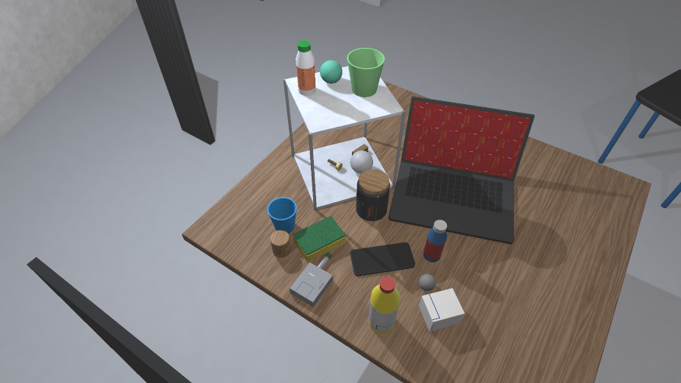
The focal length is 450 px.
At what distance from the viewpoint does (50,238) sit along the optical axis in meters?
2.170

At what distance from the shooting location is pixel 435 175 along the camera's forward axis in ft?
4.251

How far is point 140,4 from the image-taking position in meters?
2.072

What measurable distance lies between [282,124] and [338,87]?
163.6 cm

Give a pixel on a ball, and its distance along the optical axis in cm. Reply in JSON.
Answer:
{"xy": [361, 161], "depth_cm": 125.7}

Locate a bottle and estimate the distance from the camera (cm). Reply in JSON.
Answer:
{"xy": [435, 242], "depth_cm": 105.4}

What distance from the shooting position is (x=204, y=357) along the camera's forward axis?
5.892 ft

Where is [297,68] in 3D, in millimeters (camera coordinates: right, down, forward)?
(-102, -291, 1059)

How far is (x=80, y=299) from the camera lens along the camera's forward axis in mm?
793

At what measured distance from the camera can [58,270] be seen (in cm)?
205.4

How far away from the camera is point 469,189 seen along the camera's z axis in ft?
4.135

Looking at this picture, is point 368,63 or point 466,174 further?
point 466,174

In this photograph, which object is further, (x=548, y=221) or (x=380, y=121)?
(x=380, y=121)

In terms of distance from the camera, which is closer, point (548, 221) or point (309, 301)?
point (309, 301)

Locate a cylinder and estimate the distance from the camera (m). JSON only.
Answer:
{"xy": [280, 243], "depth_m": 1.090}

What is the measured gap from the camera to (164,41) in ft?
7.084

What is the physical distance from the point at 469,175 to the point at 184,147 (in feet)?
6.012

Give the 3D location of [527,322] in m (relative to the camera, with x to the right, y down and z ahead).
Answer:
(0.425, 0.299, 1.017)

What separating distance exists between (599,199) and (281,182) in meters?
0.900

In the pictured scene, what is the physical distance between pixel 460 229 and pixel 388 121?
18.70 inches
